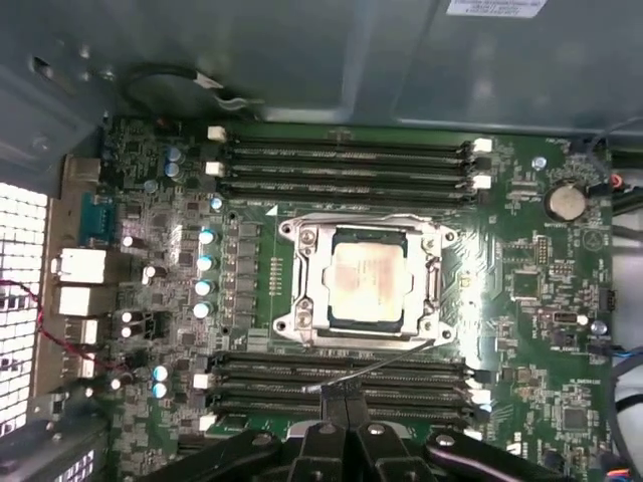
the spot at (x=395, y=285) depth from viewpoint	0.221 metres
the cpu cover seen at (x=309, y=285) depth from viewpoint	0.224 metres
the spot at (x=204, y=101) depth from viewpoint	0.215 metres
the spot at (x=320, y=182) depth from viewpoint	0.231 metres
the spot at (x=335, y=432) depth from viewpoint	0.108 metres
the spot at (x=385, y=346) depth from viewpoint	0.224 metres
